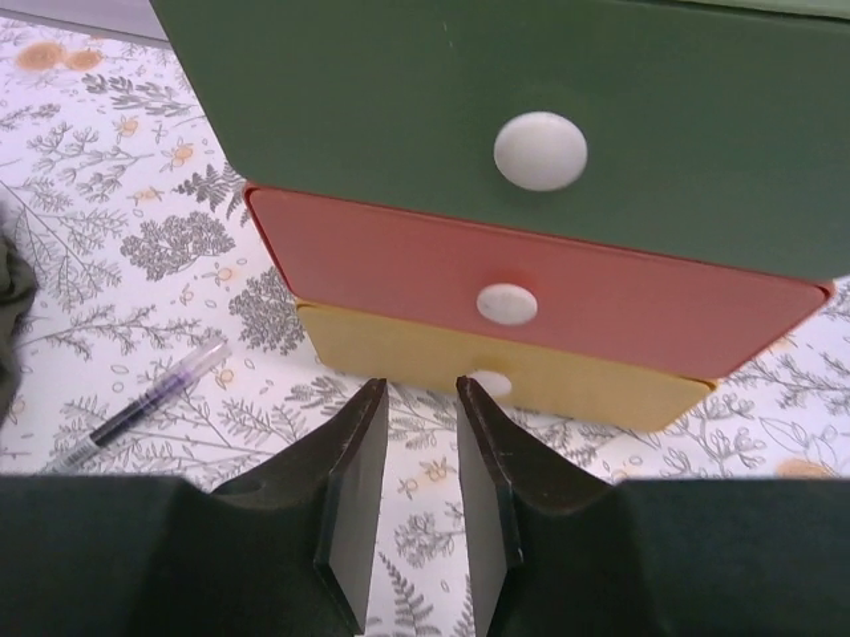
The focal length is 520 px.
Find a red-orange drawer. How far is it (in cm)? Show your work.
Location: (692, 319)
Edge pixels: (266, 244), (783, 335)
Size in the image = √((783 - 266)² + (335 - 244)²) = 525 px
True size ≈ 18.9 cm
Distance from the camera = focal length · true size / size in the image = 520 · 18.9 / 525 = 18.7 cm
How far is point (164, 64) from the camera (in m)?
0.440
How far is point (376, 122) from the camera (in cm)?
13.7
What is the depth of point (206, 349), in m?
0.304
